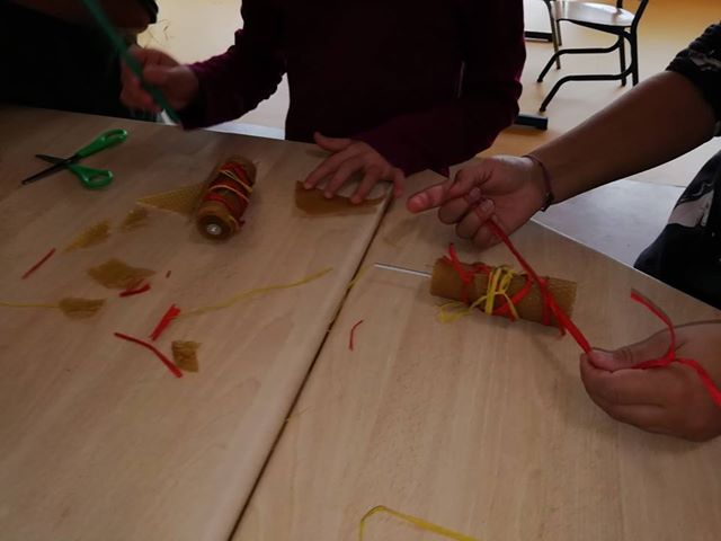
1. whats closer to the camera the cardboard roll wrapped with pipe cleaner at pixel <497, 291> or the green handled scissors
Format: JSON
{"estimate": "cardboard roll wrapped with pipe cleaner"}
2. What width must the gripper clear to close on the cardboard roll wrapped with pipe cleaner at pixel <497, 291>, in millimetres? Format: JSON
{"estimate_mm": 42}
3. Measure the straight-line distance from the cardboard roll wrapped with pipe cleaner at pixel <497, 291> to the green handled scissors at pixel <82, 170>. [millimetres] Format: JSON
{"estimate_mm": 465}
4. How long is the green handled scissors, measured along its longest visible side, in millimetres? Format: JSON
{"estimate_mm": 123}
